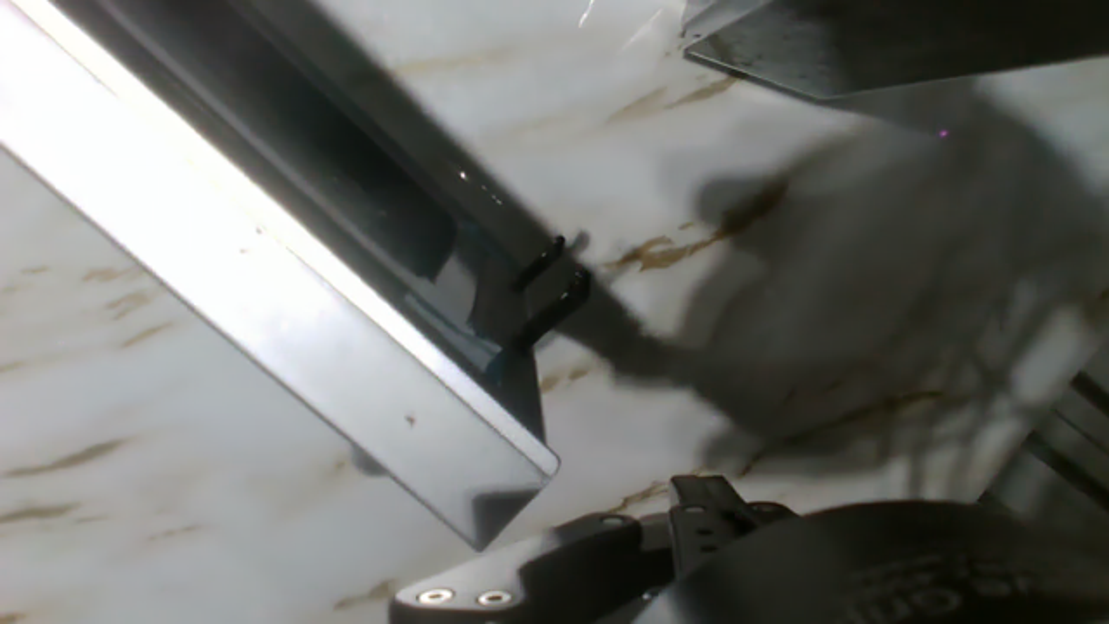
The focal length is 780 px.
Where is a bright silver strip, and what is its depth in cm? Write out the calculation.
Pixel: (90, 129)
Edges: (208, 317), (293, 219)
Apparent size = √((293 - 208)² + (317 - 219)²) = 130 px
Physical size ≈ 2.8 cm
Depth = focal length · physical size / apparent size = 780 · 2.8 / 130 = 16.8 cm
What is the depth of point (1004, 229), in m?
0.453
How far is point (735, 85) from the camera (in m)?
0.423
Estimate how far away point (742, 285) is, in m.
0.446
